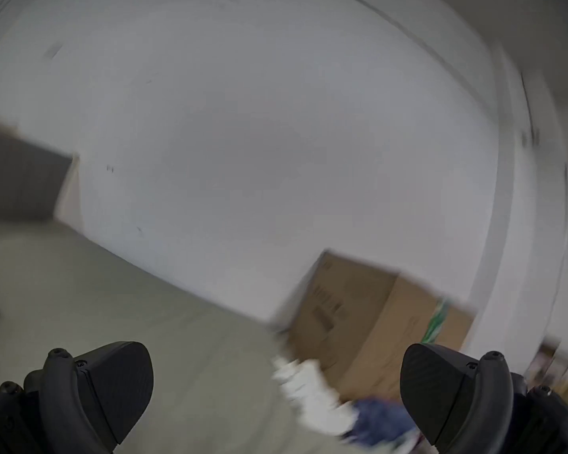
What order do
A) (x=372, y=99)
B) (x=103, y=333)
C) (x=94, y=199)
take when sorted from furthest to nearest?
(x=372, y=99) → (x=94, y=199) → (x=103, y=333)

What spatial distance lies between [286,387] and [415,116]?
1.699m

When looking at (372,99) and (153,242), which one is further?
(372,99)

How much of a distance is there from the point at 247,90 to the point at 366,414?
148.5 centimetres

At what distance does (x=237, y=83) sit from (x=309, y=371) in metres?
1.403

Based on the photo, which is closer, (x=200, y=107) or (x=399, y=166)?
(x=200, y=107)

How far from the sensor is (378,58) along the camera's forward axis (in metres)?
1.242

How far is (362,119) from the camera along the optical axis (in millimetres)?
1210

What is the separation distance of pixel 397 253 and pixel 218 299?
1.064m

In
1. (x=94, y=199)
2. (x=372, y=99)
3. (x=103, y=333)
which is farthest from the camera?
(x=372, y=99)

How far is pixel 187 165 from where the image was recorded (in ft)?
3.461

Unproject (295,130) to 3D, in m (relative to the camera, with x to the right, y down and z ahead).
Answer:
(0.064, -0.520, 1.144)

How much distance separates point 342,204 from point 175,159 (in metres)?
0.908

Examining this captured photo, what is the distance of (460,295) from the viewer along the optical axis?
1383mm

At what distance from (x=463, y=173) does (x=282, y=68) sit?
1483 millimetres

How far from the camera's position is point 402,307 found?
1.877ft

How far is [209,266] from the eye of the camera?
1081 millimetres

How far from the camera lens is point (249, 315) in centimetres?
106.3

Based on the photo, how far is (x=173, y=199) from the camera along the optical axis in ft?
3.432

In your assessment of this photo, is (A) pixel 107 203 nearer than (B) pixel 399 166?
Yes

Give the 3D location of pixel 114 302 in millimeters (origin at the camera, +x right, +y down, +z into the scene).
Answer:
(-558, 241, 576)

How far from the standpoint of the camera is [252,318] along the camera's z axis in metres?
1.046

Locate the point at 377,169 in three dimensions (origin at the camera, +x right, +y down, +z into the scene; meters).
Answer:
(0.542, -0.339, 1.223)
